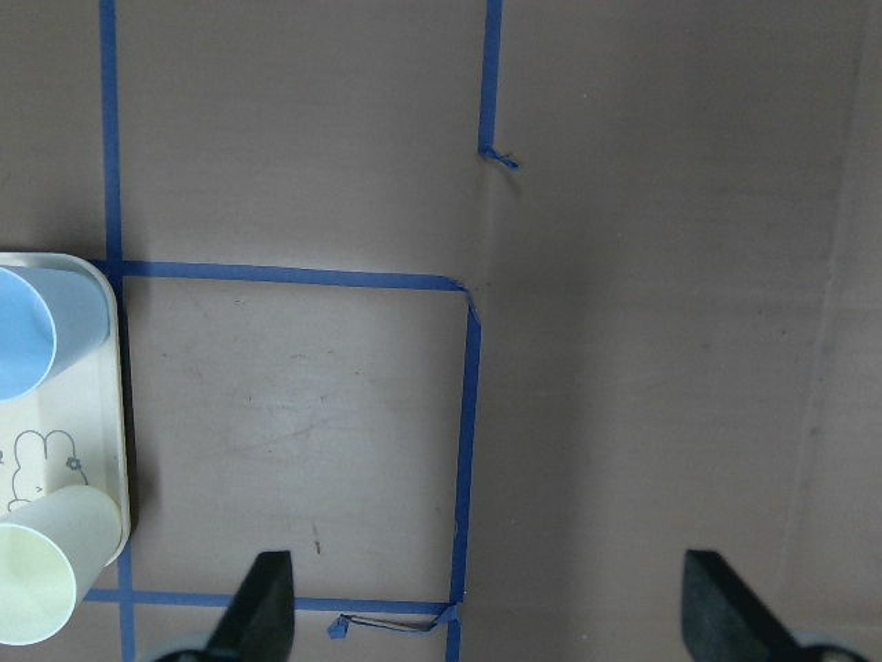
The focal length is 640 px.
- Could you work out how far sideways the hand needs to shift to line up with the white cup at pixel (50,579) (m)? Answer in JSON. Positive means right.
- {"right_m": -0.282}
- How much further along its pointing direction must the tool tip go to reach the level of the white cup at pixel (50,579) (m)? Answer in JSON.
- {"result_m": 0.256}
